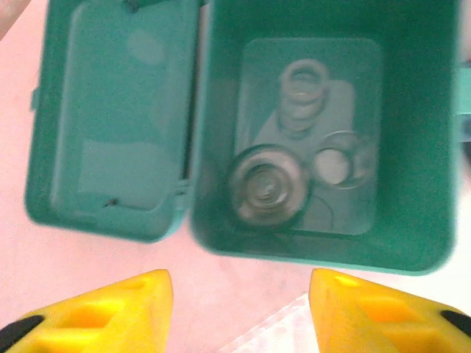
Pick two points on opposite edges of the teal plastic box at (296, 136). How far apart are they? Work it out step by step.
Real size: about 32.0 cm
Opposite edges: (34, 136), (452, 136)
Apparent size = 452 - 34 = 418 px
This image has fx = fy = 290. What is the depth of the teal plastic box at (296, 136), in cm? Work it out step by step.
Distance from the camera = focal length * real size / apparent size = 290 * 32.0 / 418 = 22.2 cm
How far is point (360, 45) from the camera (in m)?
0.291
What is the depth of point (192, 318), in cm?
30.3
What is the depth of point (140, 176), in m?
0.237
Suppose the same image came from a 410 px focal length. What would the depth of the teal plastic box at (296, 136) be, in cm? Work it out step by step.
Distance from the camera = focal length * real size / apparent size = 410 * 32.0 / 418 = 31.4 cm
